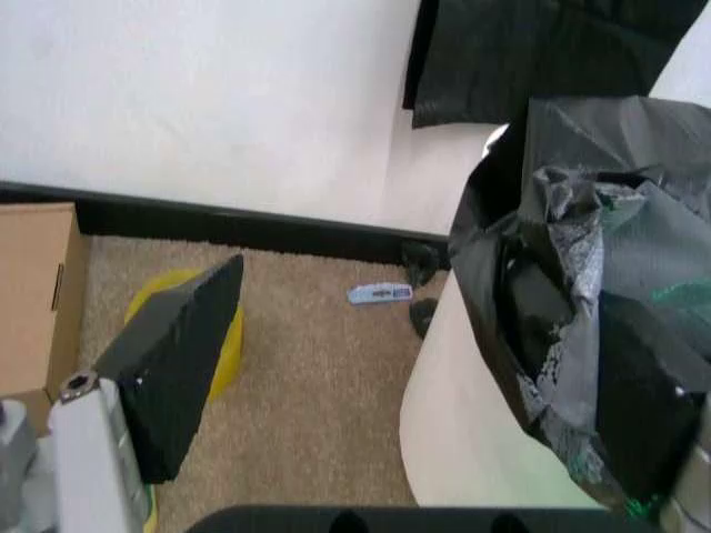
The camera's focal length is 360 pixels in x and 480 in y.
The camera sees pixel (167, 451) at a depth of 8.0 cm.
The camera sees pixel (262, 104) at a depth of 42.1 cm.
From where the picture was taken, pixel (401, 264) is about 58.5 cm away.
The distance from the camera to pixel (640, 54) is 41.6 cm.
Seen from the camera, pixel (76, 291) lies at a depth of 39.7 cm.
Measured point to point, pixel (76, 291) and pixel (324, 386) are 29.3 cm apart.
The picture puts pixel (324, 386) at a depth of 44.6 cm.
